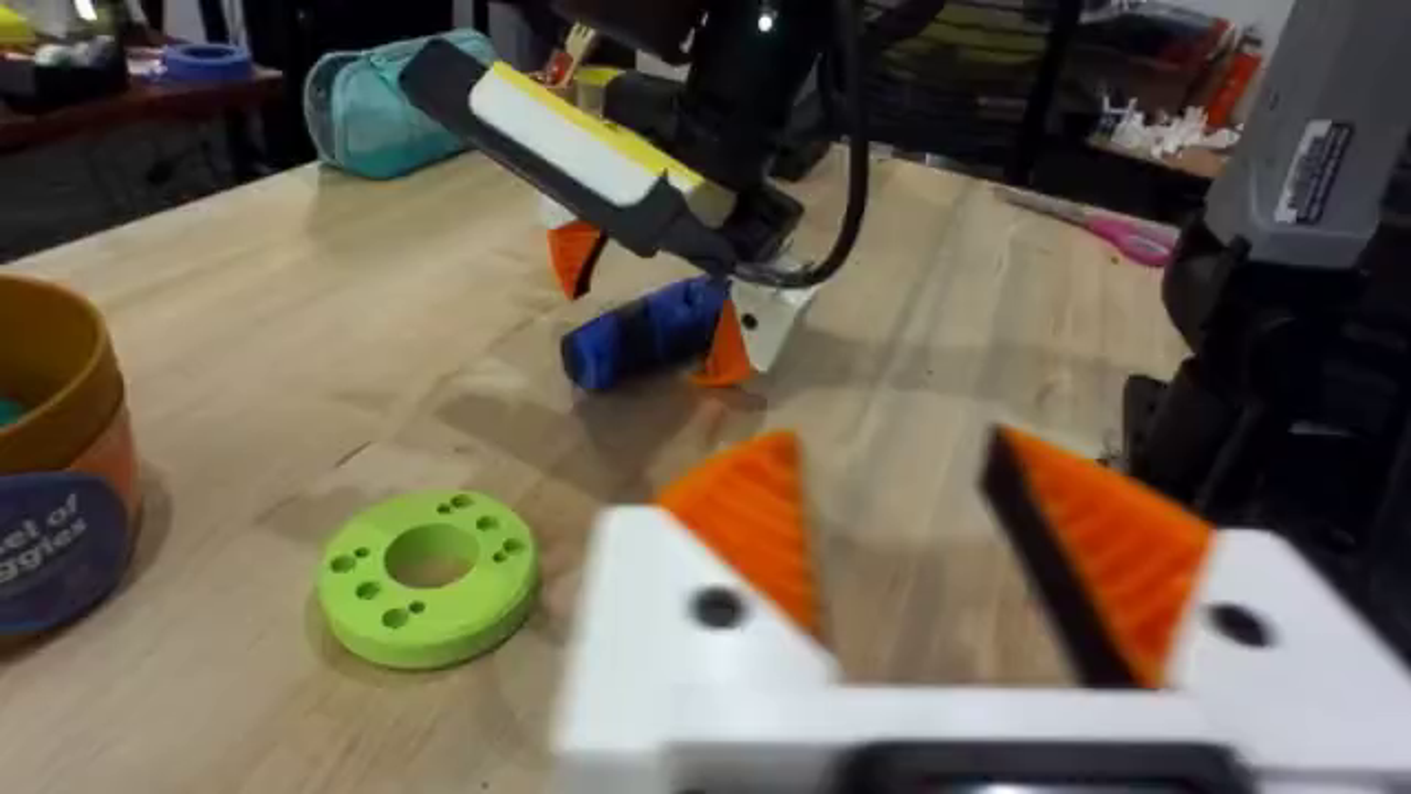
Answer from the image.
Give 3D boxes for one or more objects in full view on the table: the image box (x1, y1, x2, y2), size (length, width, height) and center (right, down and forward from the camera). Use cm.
1. green round disc: [317, 492, 538, 668], [8.6, 8.4, 2.1], [-11.7, 8.0, 34.6] cm

